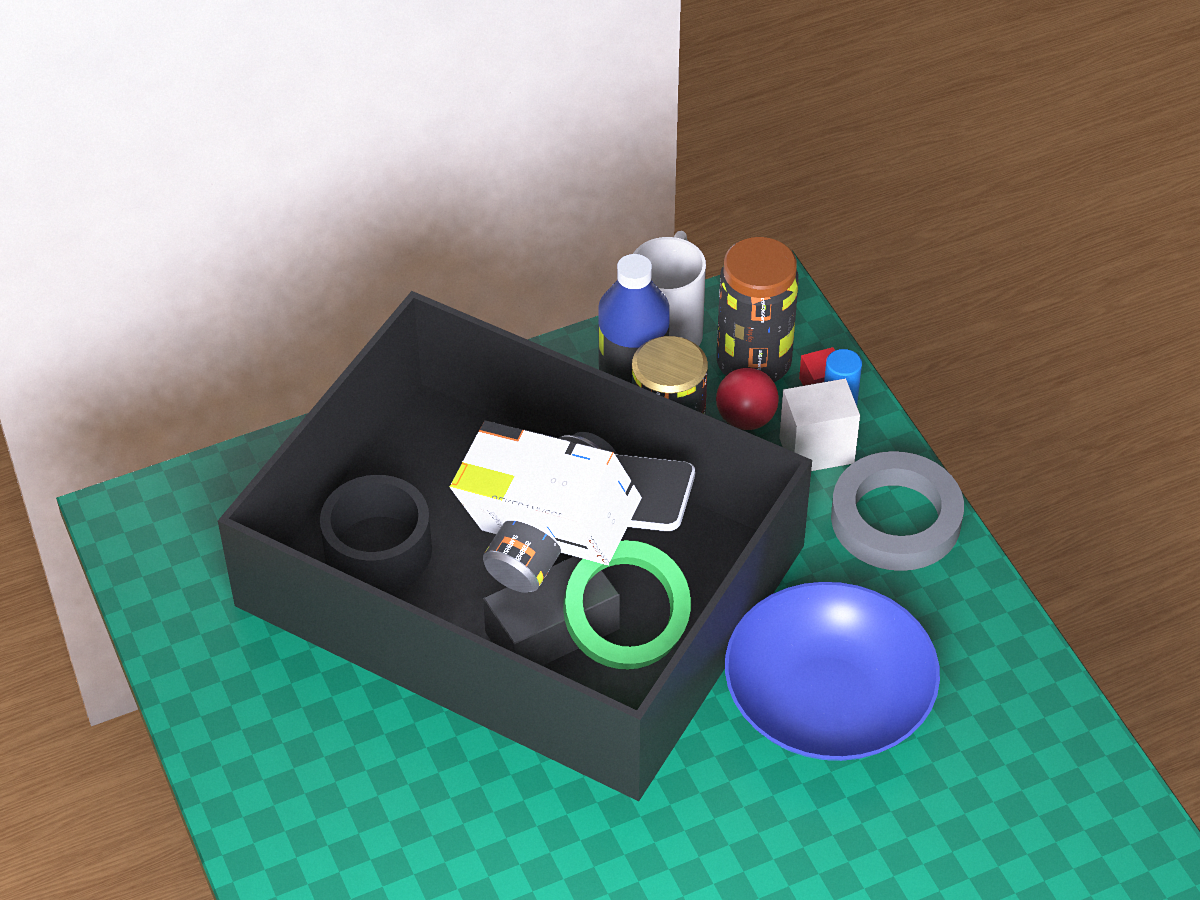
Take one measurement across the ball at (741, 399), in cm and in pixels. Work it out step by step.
Physical size ≈ 5.6 cm
Endpoints: (716, 399), (778, 399)
Size in pixels = 778 - 716 = 62 px
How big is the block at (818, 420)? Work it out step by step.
Physical size ≈ 7.8 cm
Endpoints: (812, 384), (826, 467)
Size in pixels = √((826 - 812)² + (467 - 384)²) = 84 px
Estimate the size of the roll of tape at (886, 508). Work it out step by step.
Physical size ≈ 11.4 cm
Endpoints: (832, 500), (961, 521)
Size in pixels = √((961 - 832)² + (521 - 500)²) = 131 px
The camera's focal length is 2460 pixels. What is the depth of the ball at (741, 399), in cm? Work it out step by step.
Depth = focal length × physical size / size in pixels = 2460 × 5.6 / 62 = 222.2 cm
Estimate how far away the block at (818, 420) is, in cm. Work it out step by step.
Depth = focal length × physical size / size in pixels = 2460 × 7.8 / 84 = 228.4 cm
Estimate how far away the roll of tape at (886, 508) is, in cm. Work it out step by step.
Depth = focal length × physical size / size in pixels = 2460 × 11.4 / 131 = 214.1 cm
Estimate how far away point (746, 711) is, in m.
2.021
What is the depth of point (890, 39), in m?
3.736
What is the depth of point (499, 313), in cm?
272.4
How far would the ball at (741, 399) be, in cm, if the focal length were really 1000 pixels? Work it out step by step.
Depth = focal length × physical size / size in pixels = 1000 × 5.6 / 62 = 90.3 cm
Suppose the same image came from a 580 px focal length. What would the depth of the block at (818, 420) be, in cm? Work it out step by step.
Depth = focal length × physical size / size in pixels = 580 × 7.8 / 84 = 53.9 cm
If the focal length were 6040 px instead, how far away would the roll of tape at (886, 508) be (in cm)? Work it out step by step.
Depth = focal length × physical size / size in pixels = 6040 × 11.4 / 131 = 525.6 cm
